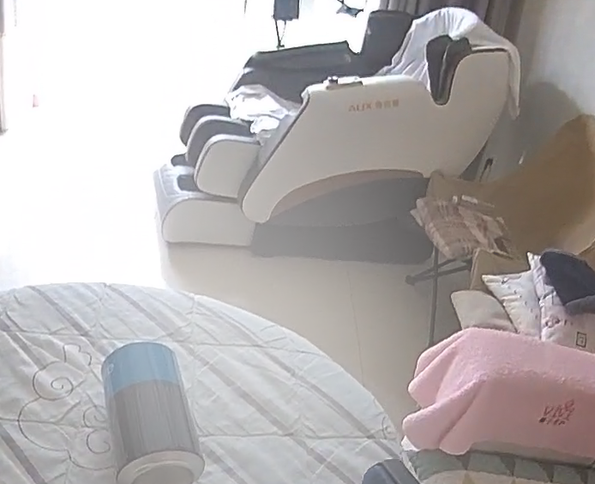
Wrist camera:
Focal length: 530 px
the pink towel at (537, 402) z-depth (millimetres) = 856
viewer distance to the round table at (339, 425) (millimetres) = 455
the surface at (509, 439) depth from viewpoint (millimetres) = 878
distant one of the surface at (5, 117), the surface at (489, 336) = surface at (5, 117)
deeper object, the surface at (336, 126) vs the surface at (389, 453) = surface at (336, 126)
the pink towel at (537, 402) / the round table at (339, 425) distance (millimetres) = 581
